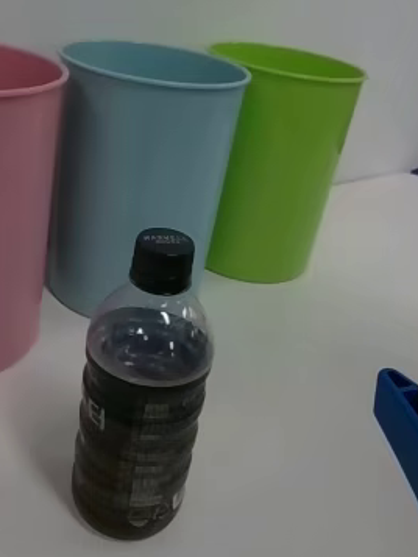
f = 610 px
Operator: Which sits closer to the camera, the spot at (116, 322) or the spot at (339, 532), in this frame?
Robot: The spot at (116, 322).
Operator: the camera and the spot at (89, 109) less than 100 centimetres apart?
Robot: Yep.
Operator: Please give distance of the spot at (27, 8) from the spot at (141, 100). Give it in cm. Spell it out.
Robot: Sixteen centimetres.
